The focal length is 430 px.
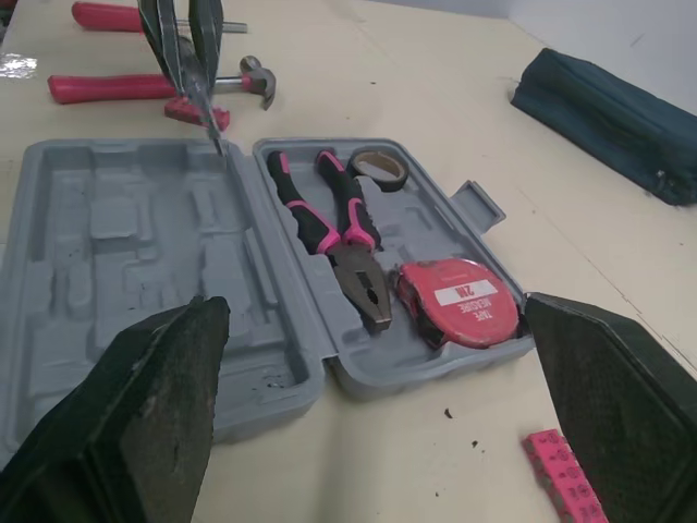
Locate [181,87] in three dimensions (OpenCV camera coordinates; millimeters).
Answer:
(-87, -94, 226)

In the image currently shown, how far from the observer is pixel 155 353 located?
0.066 meters

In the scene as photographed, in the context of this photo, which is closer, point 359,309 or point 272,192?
point 359,309

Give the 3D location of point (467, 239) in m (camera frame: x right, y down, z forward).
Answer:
(0.078, -0.016, 0.273)

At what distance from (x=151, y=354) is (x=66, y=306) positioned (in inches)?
5.92

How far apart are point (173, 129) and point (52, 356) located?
0.201 m

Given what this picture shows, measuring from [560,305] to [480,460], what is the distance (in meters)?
0.131

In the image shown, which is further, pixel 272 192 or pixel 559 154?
pixel 559 154

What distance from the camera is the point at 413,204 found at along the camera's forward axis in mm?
298

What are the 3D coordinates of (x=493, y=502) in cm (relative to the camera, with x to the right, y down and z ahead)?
(6.2, 9.8, 17.6)

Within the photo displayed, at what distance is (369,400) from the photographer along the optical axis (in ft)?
0.637

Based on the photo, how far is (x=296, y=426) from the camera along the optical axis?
7.10 inches

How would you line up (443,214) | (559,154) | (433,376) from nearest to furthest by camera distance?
1. (433,376)
2. (443,214)
3. (559,154)

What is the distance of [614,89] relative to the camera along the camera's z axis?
0.467 meters

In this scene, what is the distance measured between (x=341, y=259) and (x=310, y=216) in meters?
0.036

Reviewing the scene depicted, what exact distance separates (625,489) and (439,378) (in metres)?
0.142

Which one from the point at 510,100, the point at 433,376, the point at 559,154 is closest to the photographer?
the point at 433,376

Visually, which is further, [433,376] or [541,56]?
[541,56]

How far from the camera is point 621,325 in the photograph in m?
0.070

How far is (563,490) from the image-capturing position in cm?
18.2

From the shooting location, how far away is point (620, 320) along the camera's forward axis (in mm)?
71

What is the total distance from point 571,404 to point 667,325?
266 millimetres

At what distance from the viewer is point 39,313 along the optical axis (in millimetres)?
179
